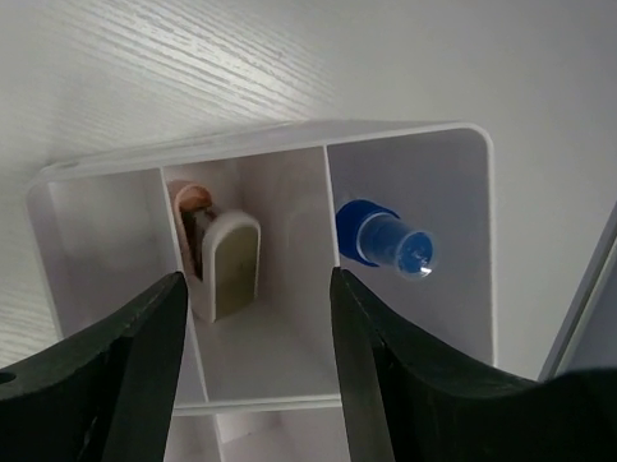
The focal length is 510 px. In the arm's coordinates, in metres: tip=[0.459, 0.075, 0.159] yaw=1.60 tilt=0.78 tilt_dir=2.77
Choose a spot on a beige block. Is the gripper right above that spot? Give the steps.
Beige block: at (224, 264)
Spot straight below the gripper: (212, 243)
Gap right in the picture ≈ 0.006 m
Gap up in the picture ≈ -0.010 m
Picture right, in the arm's axes = (cos(yaw), sin(yaw)) = (cos(1.60), sin(1.60)) = (-0.029, 1.000)
Picture up, in the arm's axes = (-sin(yaw), cos(yaw)) = (-1.000, -0.029)
Move = gap right × picture right + gap up × picture up = 0.006 × (-0.029, 1.000) + (-0.010) × (-1.000, -0.029) = (0.010, 0.006) m
Target = tip + move = (0.459, 0.075) + (0.010, 0.006) = (0.469, 0.081) m
Distance to move = √(0.010² + 0.006²) = 0.012 m
Lined up (within 0.02 m)? 0.012 < 0.02, so yes
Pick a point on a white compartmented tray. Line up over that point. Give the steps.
White compartmented tray: at (406, 130)
Spot straight below the gripper: (212, 243)
Gap right in the picture ≈ 0.050 m
Gap up in the picture ≈ 0.044 m
Picture right, in the arm's axes = (cos(yaw), sin(yaw)) = (cos(1.60), sin(1.60)) = (-0.029, 1.000)
Picture up, in the arm's axes = (-sin(yaw), cos(yaw)) = (-1.000, -0.029)
Move = gap right × picture right + gap up × picture up = 0.050 × (-0.029, 1.000) + 0.044 × (-1.000, -0.029) = (-0.045, 0.049) m
Target = tip + move = (0.459, 0.075) + (-0.045, 0.049) = (0.414, 0.124) m
Distance to move = √((-0.045)² + 0.049²) = 0.067 m
Lined up to begin with (within 0.02 m)? 0.067 ≥ 0.02, so no
